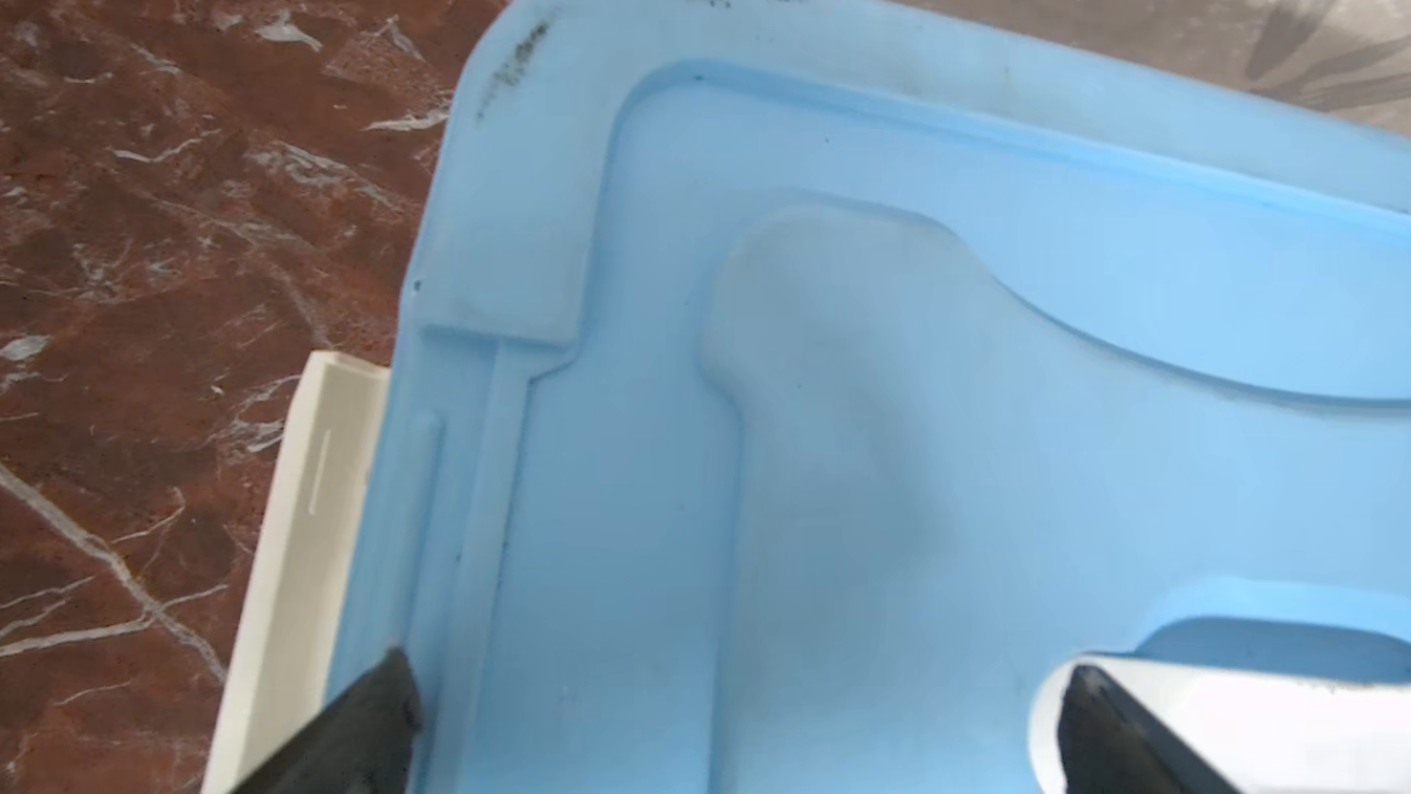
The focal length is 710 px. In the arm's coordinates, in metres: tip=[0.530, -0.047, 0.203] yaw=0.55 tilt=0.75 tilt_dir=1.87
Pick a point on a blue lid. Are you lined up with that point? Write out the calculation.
Blue lid: pixel (934, 355)
Going straight down, the gripper lands at: (707, 694)
Error right in the image ≈ 0.041 m
Error up in the image ≈ 0.050 m
Image right, in the arm's axes = (cos(yaw), sin(yaw)) = (cos(0.55), sin(0.55)) = (0.853, 0.523)
Image up, in the arm's axes = (-sin(yaw), cos(yaw)) = (-0.523, 0.853)
Move = error right × image right + error up × image up = 0.041 × (0.853, 0.523) + 0.050 × (-0.523, 0.853) = (0.009, 0.064) m
Goal = tip + move = (0.530, -0.047) + (0.009, 0.064) = (0.539, 0.017) m
Distance to move = √(0.009² + 0.064²) = 0.065 m
Lined up (within 0.02 m)? 0.065 ≥ 0.02, so no
